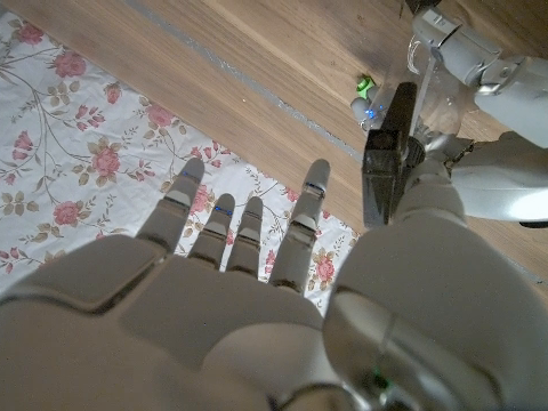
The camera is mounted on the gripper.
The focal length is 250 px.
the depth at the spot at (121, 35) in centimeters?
42.3 cm
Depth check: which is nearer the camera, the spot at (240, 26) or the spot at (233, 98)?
the spot at (240, 26)
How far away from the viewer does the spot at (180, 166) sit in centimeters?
59.7 cm
